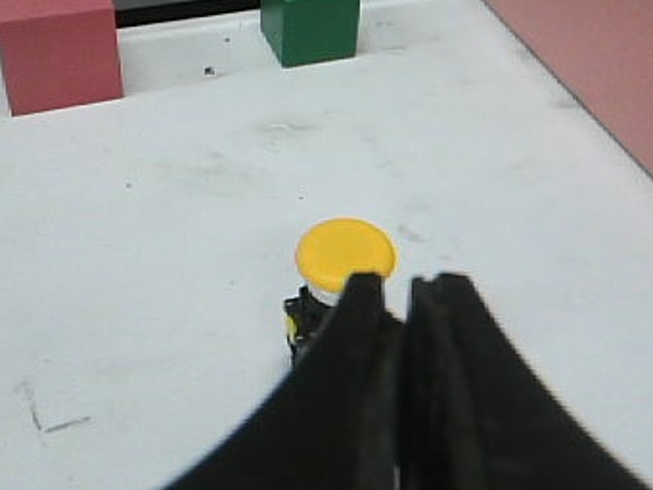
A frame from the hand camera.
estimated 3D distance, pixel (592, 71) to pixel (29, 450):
0.353 m
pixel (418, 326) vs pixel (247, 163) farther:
pixel (247, 163)
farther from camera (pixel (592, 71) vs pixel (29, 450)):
pixel (592, 71)
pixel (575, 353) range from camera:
0.428 m
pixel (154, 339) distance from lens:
0.425 m
